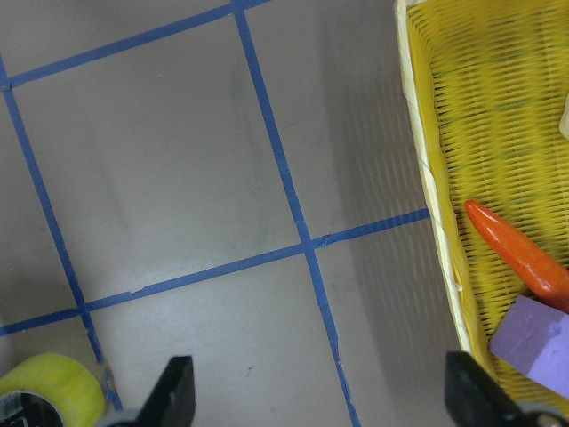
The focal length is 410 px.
1. The tape at pixel (54, 382): offset from the fingertips, in the hand frame in millimeters?
left 239, down 129, forward 224
